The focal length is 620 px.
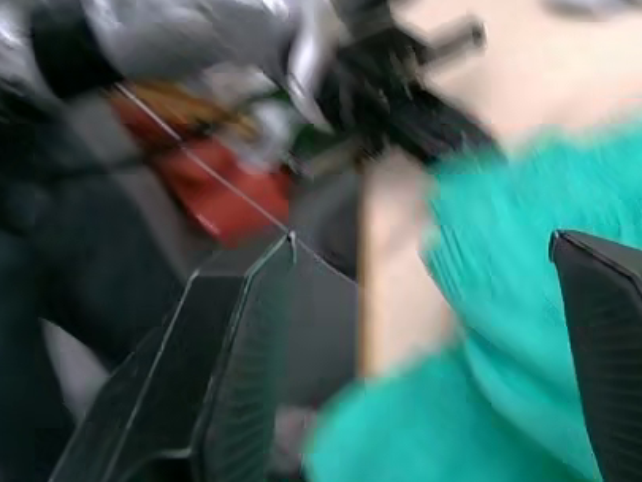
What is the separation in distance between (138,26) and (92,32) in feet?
0.096

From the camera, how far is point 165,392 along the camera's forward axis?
6.5cm

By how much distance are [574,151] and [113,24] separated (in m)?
0.265

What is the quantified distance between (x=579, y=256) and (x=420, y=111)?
229 millimetres

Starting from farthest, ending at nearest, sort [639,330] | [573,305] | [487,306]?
[487,306]
[573,305]
[639,330]

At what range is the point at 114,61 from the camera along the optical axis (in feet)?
1.206

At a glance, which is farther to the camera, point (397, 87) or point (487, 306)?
point (397, 87)

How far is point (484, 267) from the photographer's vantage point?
191mm

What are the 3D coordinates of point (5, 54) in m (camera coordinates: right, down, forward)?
(-0.176, -0.105, 0.361)

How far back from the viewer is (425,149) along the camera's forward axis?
0.294 m

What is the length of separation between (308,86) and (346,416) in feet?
0.566

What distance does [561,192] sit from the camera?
20.7 centimetres

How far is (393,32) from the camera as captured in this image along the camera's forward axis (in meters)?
0.297

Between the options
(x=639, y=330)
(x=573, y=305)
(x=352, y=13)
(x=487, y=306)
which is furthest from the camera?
(x=352, y=13)

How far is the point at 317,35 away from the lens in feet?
0.993

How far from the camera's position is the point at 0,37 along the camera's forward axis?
0.358 meters

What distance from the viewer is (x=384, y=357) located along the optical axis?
0.245 metres

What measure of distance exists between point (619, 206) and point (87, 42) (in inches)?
11.89

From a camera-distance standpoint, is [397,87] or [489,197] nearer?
[489,197]

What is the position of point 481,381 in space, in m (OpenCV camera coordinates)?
(0.046, 0.040, 0.178)

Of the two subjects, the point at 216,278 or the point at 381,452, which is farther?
the point at 381,452

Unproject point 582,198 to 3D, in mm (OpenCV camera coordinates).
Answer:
(89, -14, 202)

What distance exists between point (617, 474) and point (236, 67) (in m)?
0.321
